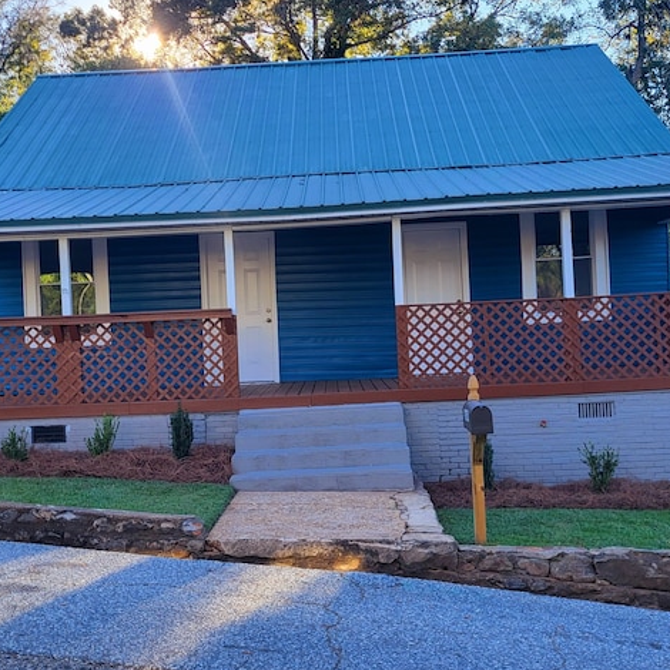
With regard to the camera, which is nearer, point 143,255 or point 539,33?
point 143,255

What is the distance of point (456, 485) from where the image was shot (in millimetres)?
9733

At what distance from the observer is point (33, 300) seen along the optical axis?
40.7 feet

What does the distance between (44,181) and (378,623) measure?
988 centimetres

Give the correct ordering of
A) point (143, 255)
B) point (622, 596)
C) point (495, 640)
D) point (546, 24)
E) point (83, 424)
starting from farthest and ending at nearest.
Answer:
point (546, 24)
point (143, 255)
point (83, 424)
point (622, 596)
point (495, 640)

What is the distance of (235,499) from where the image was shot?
7.99m

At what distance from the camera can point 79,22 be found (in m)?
32.0

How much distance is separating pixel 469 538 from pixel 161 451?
13.7 feet

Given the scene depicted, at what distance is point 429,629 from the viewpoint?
4.88m

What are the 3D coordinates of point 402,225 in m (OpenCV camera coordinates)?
(1.01, -1.63, 12.37)

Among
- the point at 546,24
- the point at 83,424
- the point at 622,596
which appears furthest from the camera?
the point at 546,24

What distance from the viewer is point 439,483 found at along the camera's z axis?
32.4ft

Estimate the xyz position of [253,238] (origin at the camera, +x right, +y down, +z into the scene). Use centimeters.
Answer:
(-124, -146, 1248)

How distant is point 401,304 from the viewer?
10.3m

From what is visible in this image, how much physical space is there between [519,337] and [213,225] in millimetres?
4346

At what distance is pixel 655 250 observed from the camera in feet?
42.4

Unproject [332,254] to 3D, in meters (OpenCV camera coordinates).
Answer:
(-0.03, -1.22, 12.58)

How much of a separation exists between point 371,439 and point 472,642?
15.0ft

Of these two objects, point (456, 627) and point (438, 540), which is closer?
point (456, 627)

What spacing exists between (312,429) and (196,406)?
1.60m

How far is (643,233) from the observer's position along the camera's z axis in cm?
1284

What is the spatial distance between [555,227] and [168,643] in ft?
32.2

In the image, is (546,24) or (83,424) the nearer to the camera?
(83,424)
